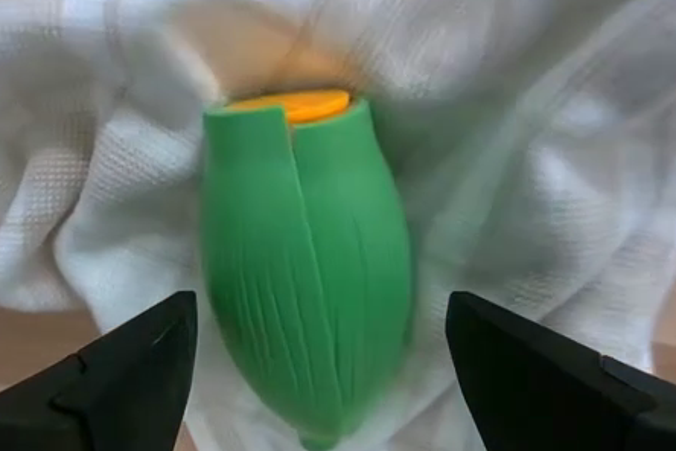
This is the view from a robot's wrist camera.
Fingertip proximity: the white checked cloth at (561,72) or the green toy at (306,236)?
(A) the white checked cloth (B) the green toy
B
